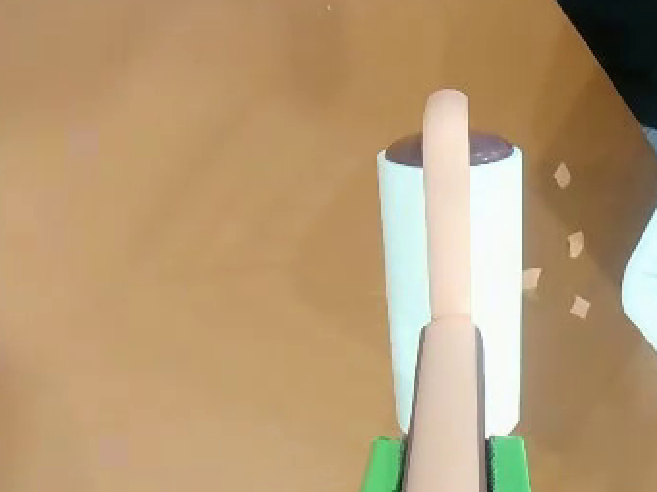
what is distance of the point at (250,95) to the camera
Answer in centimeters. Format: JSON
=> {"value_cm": 48.2}
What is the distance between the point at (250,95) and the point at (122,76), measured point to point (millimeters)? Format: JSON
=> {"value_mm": 92}
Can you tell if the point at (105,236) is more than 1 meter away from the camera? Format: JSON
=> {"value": false}
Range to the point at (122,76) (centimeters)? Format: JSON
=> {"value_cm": 43.5}
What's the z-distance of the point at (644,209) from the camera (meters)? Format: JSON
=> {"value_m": 0.728}
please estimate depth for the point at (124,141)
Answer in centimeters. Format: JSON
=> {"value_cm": 44.7}
